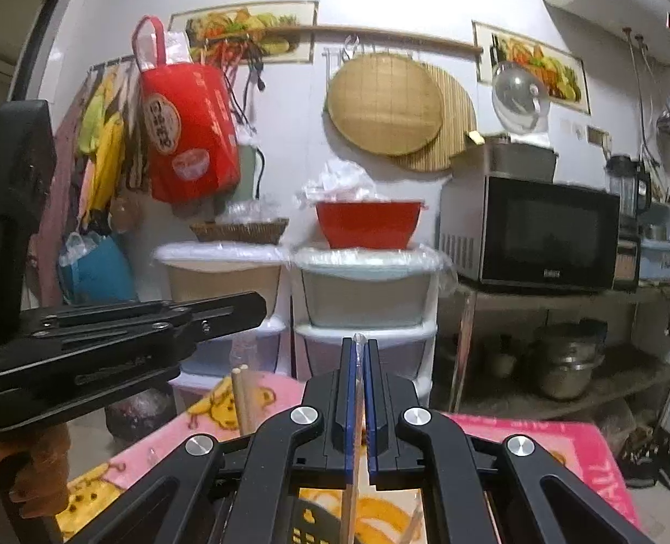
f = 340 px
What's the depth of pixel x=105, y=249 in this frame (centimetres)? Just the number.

87

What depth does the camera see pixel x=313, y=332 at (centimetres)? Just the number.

76

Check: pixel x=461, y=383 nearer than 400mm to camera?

No.

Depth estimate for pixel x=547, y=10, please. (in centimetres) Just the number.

92

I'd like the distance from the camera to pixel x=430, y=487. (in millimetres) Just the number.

60

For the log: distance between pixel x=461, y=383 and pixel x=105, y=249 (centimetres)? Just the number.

109

